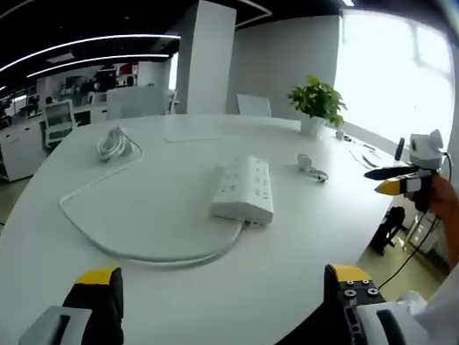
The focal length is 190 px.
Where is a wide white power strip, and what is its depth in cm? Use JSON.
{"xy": [242, 197], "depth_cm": 26.7}
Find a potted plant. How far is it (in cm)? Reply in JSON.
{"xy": [318, 101], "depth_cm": 83.8}
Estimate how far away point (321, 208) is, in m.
0.315
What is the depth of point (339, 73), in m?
1.736
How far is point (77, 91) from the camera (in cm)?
349.0
